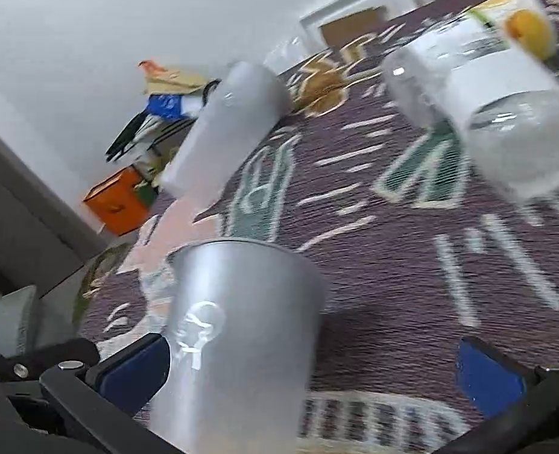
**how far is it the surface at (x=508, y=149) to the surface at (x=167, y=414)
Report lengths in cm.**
Around 20.5 centimeters.

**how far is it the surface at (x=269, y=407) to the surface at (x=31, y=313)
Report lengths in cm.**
Around 154.0 centimeters.

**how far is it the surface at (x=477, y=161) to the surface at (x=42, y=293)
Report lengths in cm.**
Around 348.9 centimeters.

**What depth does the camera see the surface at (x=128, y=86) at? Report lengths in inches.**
Around 82.5 inches.

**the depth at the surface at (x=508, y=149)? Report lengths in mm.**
Around 201 millimeters.

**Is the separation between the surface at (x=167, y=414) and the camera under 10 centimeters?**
No.

